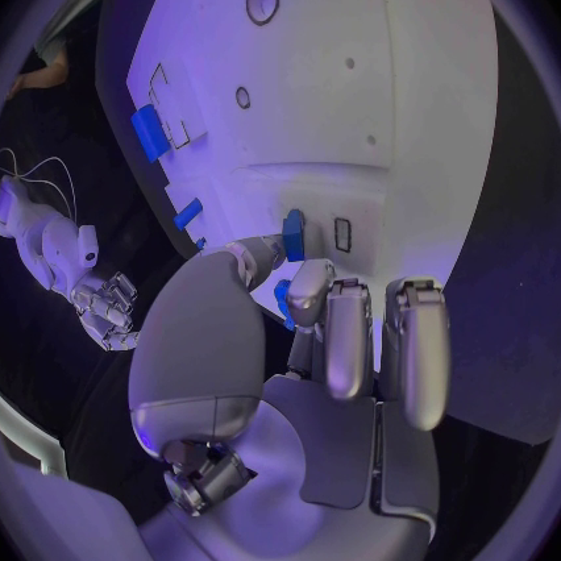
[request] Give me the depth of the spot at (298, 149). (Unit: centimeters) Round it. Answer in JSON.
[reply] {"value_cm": 10}
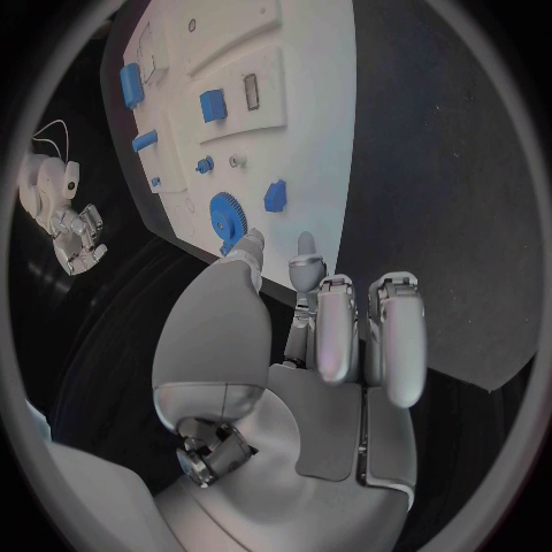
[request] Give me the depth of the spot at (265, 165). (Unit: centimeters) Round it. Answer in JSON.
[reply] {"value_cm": 14}
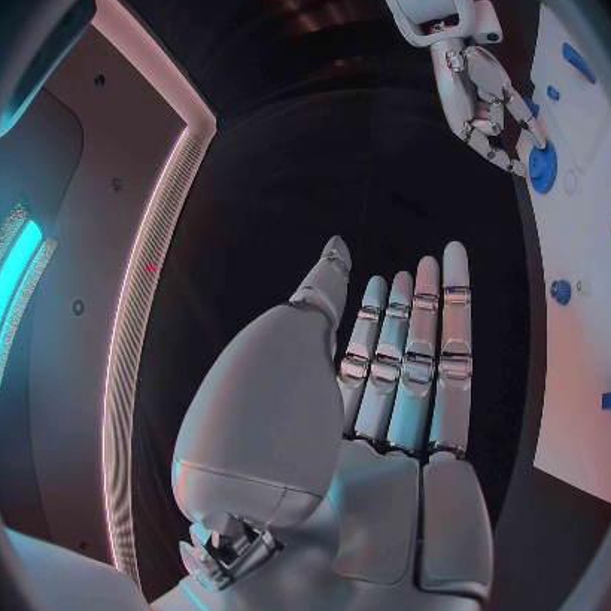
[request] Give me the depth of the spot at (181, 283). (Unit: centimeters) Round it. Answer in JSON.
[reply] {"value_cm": 88}
